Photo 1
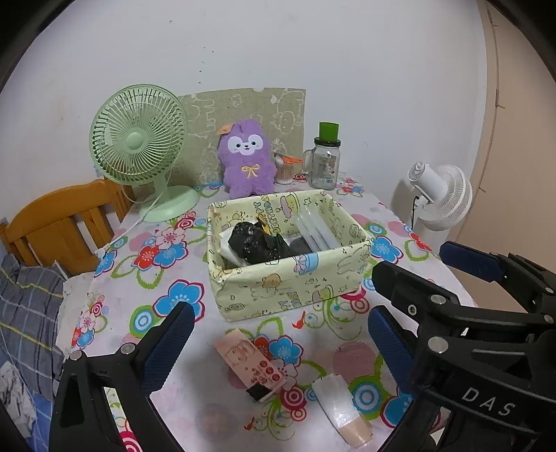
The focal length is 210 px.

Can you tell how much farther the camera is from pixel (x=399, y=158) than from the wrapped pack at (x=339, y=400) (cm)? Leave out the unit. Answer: 55.2
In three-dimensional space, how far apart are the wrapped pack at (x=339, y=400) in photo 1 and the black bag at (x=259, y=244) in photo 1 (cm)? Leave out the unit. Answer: 19.8
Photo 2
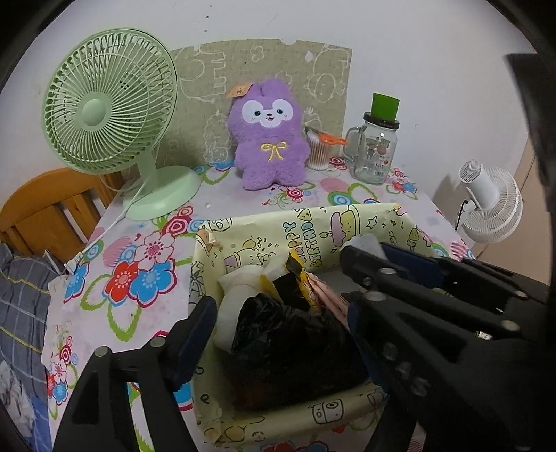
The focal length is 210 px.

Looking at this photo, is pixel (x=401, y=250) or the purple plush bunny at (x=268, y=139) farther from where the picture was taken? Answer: purple plush bunny at (x=268, y=139)
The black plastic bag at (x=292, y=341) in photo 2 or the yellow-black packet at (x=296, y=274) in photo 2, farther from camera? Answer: yellow-black packet
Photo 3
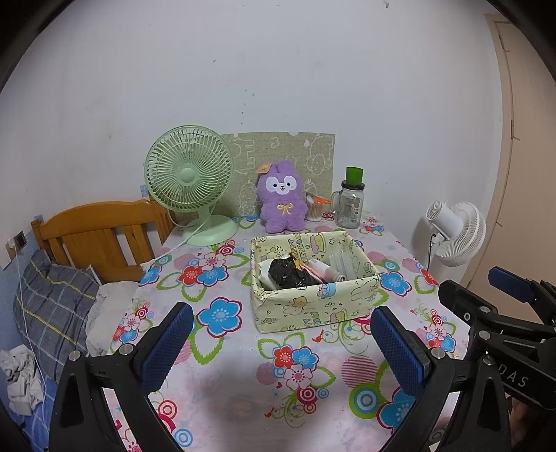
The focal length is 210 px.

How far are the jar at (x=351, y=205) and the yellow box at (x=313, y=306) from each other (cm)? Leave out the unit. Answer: 40.8
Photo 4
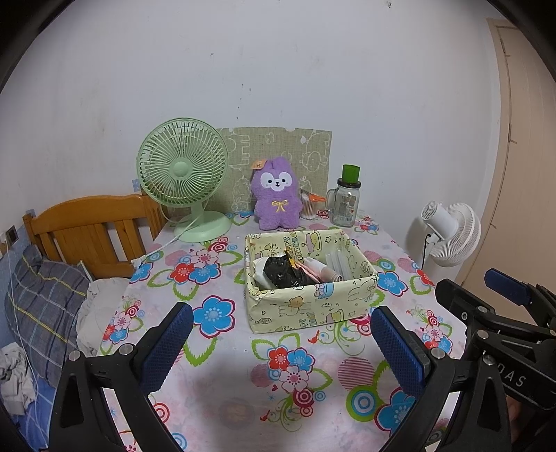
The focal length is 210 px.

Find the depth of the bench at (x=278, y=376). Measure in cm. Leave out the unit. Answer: 25.7
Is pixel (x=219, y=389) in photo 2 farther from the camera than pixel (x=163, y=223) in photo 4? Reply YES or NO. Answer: NO.
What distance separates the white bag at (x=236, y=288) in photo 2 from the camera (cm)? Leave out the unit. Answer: 15.2
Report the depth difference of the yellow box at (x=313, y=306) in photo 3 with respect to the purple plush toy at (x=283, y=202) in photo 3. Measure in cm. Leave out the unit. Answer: -30.2
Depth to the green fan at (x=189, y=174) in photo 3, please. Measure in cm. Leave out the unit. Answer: 42.3
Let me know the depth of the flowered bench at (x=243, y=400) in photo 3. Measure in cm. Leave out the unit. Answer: 22.9
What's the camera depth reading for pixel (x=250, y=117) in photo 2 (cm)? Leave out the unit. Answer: 32.1
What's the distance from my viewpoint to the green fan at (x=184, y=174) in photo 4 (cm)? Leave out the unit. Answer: 41.1
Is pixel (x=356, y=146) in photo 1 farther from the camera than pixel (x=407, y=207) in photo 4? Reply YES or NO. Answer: NO.
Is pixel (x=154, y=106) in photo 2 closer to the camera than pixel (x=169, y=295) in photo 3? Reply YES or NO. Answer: YES.
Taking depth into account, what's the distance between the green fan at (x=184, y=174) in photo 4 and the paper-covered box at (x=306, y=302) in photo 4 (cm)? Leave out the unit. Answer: 35.7
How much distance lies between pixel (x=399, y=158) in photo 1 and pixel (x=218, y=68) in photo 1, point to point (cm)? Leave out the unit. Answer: 73.4
